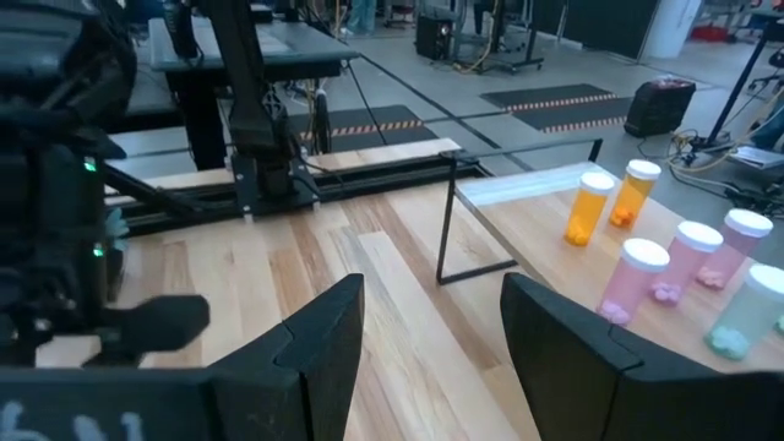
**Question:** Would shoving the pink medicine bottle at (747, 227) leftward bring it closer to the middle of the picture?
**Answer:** yes

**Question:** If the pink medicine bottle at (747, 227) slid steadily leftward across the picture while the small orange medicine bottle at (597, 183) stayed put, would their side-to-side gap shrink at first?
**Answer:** yes

